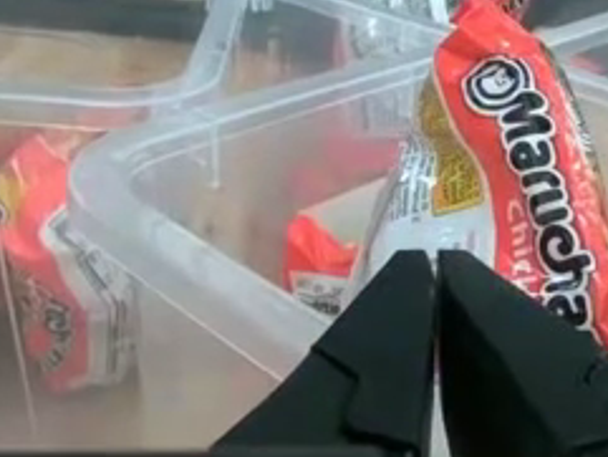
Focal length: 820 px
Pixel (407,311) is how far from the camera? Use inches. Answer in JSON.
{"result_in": 3.4}
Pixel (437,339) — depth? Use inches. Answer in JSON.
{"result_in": 3.5}
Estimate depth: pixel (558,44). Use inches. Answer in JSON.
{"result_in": 13.1}
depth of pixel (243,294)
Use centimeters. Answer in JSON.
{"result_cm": 16.0}
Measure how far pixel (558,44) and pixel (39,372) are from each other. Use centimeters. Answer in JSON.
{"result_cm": 24.3}
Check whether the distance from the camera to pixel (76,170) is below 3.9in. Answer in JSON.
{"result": false}
